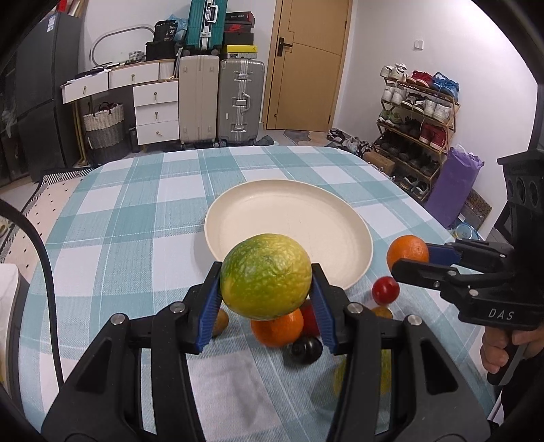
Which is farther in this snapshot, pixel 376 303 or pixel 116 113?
pixel 116 113

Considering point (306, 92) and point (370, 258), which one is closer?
point (370, 258)

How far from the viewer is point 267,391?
14.1 centimetres

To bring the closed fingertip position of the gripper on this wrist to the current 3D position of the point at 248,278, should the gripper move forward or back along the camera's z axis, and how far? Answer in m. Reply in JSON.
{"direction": "back", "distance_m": 0.038}

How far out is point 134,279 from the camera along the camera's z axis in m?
0.214

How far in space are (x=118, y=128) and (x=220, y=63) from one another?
41.93 inches

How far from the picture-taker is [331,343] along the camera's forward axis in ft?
0.215

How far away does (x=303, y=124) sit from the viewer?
2.531 meters

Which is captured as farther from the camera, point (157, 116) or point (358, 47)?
point (358, 47)

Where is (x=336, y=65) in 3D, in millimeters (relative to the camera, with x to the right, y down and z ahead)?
(904, -1906, 2081)

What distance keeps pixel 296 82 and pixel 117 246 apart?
2541mm

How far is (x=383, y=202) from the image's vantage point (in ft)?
1.382

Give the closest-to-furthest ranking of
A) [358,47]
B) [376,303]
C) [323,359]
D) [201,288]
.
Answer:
1. [201,288]
2. [323,359]
3. [376,303]
4. [358,47]

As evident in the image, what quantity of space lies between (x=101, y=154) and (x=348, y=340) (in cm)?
219.7

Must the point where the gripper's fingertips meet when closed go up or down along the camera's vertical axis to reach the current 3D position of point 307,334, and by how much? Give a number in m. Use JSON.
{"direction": "down", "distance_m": 0.082}

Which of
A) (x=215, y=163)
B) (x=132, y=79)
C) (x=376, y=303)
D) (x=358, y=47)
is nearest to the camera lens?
(x=376, y=303)

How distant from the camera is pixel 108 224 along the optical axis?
0.908ft

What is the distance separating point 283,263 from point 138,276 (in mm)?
217

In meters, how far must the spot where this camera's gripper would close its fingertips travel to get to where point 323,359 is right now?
0.134

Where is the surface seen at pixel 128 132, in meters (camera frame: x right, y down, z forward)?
(-1.282, -0.757, 1.531)

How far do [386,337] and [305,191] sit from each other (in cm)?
32.5

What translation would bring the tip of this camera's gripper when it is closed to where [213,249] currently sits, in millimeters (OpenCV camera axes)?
(-60, 7, 102)

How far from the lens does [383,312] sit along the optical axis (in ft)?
0.596

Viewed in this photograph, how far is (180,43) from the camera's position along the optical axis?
3.906 ft

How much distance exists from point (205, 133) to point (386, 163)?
5.646 ft

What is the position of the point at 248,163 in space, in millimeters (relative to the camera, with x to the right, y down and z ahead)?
(-44, -121, 493)

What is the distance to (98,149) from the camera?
1424 millimetres
